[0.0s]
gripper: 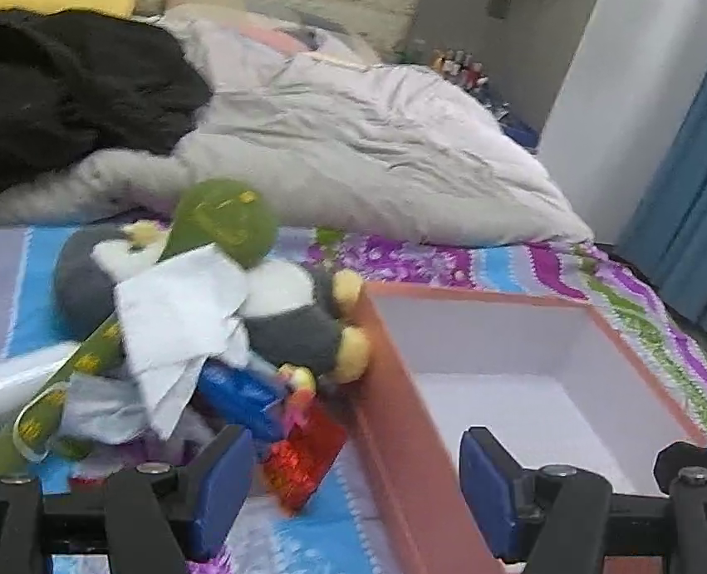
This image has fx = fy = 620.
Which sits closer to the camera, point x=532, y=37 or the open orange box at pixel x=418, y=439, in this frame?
open orange box at pixel x=418, y=439
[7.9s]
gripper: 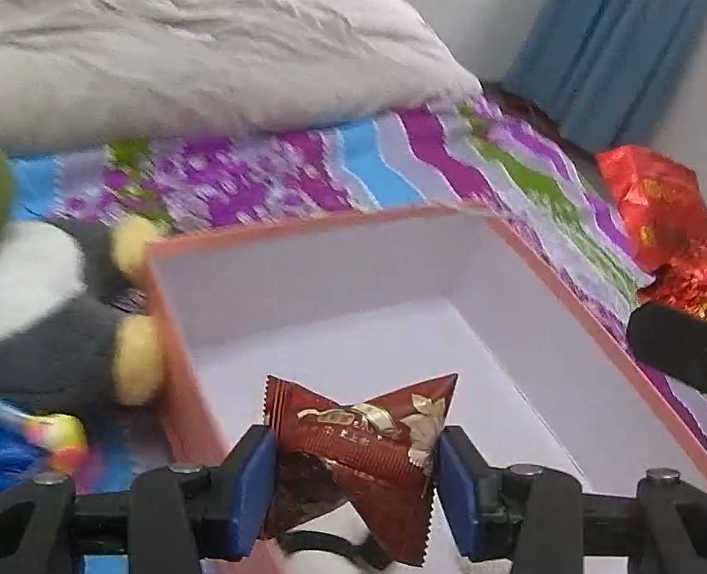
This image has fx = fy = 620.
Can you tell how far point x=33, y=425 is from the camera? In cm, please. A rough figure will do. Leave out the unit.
31
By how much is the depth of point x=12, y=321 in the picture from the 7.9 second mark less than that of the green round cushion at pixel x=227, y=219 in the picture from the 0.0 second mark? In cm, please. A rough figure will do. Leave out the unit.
24
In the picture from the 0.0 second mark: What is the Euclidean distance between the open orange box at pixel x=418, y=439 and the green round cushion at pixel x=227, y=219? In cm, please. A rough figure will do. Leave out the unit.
27
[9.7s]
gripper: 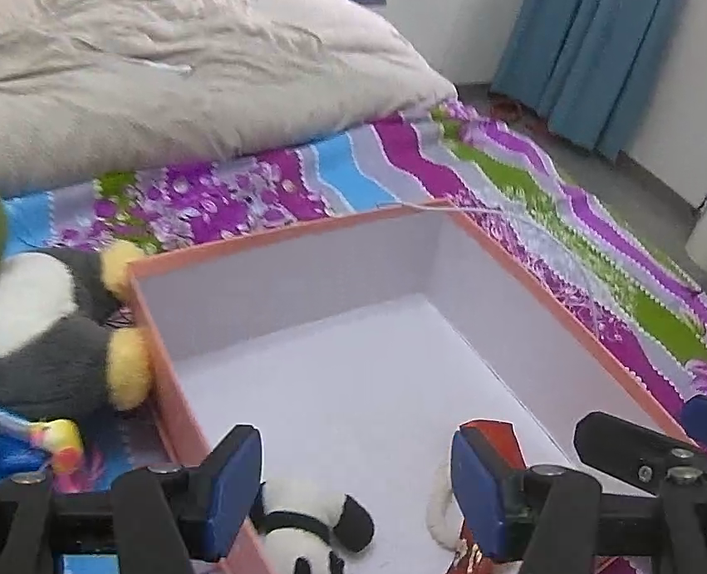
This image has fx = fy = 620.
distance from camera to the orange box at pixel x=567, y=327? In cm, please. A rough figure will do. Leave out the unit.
49
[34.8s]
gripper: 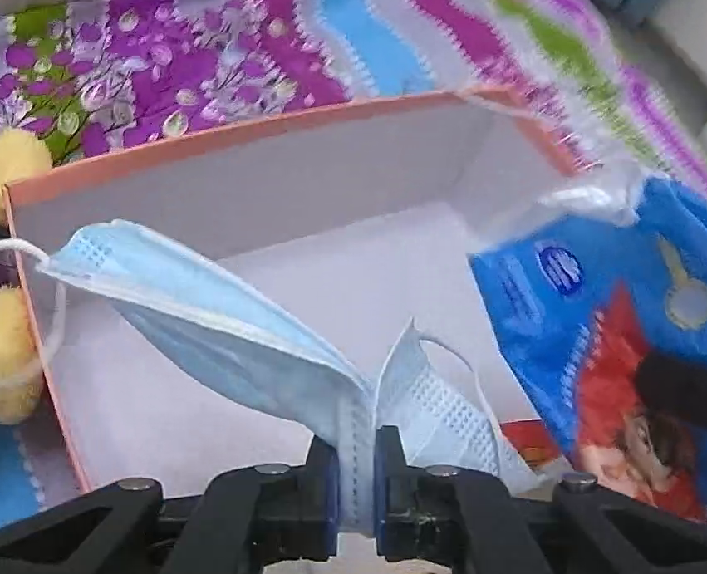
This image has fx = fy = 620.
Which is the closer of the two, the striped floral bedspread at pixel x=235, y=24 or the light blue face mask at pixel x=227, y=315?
light blue face mask
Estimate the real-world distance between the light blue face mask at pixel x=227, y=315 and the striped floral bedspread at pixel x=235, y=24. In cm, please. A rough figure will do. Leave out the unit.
41
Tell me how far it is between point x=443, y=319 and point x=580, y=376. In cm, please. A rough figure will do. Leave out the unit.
22
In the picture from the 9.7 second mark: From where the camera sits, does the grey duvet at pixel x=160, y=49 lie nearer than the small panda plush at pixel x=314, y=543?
No
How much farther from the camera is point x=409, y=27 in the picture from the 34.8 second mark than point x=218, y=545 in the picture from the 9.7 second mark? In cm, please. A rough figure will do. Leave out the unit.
46
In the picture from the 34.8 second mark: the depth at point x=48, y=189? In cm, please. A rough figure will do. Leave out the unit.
25
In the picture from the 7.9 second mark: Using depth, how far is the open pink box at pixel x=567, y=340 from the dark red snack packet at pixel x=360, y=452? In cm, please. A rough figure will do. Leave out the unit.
39
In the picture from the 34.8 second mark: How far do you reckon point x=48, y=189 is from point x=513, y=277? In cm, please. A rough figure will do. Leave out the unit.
20
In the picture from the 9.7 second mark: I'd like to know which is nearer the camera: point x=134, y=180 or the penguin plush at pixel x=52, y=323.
penguin plush at pixel x=52, y=323
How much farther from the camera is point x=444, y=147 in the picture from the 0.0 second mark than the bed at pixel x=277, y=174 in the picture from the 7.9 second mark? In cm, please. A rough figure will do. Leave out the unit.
57
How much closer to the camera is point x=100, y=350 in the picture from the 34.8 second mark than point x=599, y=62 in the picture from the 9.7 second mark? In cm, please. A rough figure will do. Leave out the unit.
179
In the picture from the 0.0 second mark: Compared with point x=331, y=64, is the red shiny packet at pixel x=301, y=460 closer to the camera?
Yes
